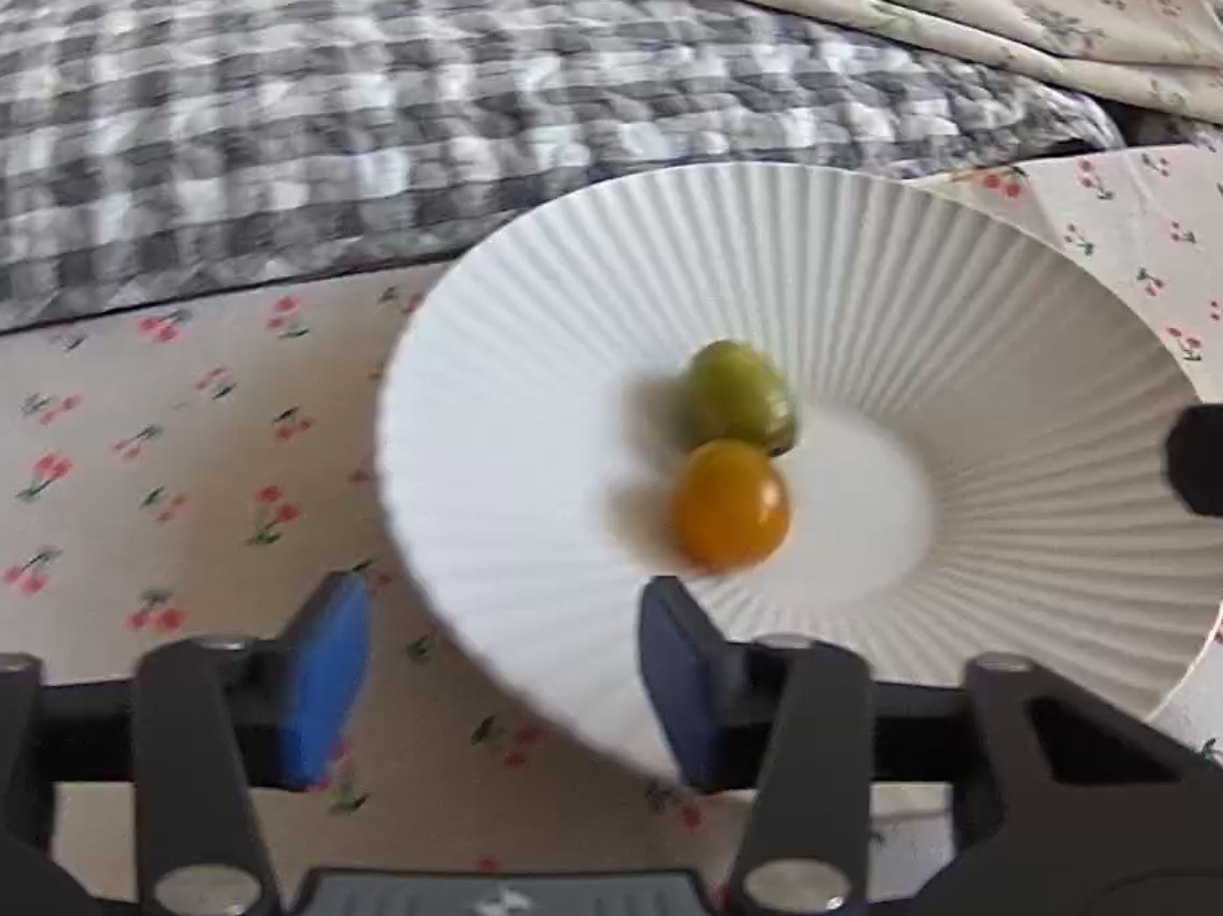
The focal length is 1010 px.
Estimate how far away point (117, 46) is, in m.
0.356
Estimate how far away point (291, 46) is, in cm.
35.5
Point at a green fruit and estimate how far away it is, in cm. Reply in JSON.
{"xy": [733, 388], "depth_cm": 25.6}
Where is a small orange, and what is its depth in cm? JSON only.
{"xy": [727, 503], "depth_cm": 23.0}
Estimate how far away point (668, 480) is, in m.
0.256
